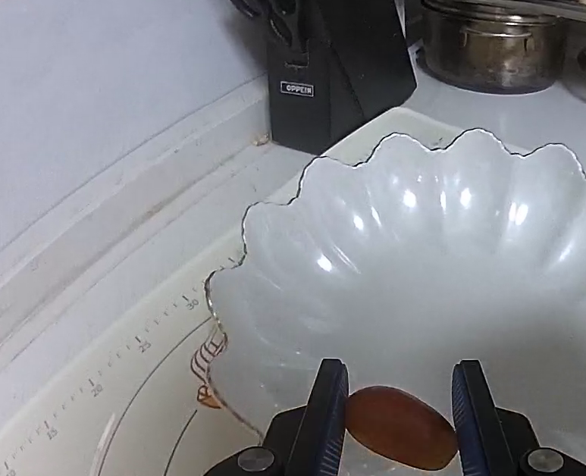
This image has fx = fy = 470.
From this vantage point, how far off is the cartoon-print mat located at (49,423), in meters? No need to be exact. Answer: roughly 0.29 meters
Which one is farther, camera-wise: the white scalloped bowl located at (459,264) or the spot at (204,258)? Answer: the spot at (204,258)
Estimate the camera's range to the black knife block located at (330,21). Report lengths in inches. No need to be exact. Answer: roughly 15 inches
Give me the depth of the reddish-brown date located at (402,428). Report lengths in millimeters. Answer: roughly 106 millimeters
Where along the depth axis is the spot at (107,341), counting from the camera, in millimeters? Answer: roughly 336 millimeters
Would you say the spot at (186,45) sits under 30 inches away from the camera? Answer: yes
